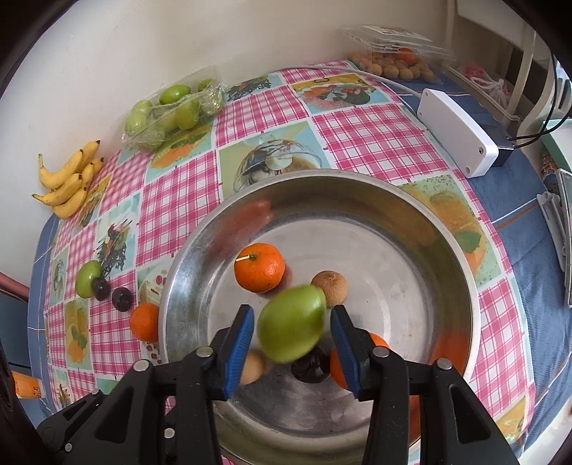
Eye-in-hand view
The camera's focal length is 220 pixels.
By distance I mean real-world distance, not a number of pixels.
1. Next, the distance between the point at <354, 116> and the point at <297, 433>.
0.330 meters
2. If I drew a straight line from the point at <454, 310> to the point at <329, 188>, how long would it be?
0.133 meters
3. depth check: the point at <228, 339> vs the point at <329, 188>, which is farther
the point at <329, 188>
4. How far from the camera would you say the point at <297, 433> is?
0.126 meters
